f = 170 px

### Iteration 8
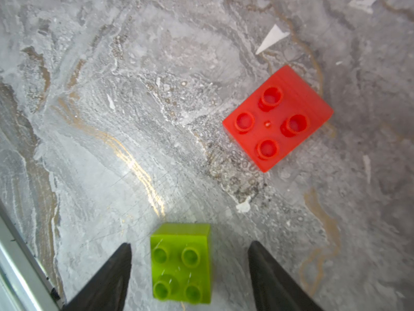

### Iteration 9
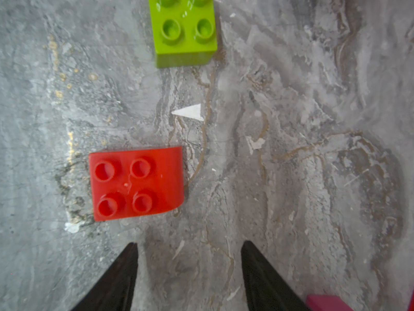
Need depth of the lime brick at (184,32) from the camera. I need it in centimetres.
approximately 8.8 cm
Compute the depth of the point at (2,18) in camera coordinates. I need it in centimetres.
approximately 7.8 cm
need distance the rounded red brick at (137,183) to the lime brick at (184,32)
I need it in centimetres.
approximately 7.6 cm
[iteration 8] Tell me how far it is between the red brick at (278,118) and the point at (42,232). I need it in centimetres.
approximately 18.2 cm
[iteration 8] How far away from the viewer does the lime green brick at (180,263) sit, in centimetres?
approximately 9.0 cm
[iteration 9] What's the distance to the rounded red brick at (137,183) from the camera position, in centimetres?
approximately 8.5 cm
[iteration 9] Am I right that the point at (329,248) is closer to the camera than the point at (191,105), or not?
no
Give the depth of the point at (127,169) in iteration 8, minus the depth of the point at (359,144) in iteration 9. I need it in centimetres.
-3.4 cm
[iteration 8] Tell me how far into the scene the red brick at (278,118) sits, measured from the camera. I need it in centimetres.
approximately 8.6 cm
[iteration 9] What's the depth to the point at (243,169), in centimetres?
approximately 12.5 cm
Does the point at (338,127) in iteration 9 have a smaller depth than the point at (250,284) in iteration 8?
no
